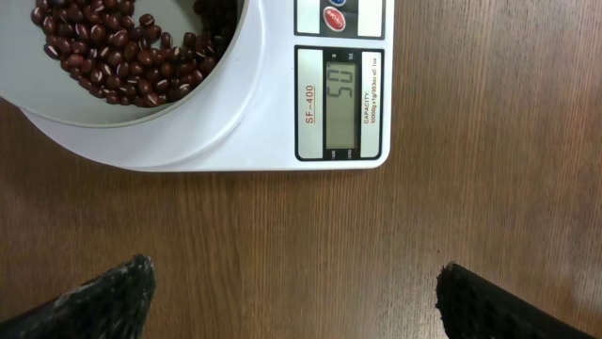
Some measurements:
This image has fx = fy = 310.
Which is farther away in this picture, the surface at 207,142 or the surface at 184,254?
surface at 184,254
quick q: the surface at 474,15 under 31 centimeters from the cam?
Yes
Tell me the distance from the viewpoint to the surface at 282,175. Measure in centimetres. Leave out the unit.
21.1
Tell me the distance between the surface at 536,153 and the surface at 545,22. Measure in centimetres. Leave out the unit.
9.1
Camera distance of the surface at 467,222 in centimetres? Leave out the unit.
22.3
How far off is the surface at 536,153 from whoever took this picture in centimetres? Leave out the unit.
22.0
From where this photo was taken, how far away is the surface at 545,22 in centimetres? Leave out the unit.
20.9
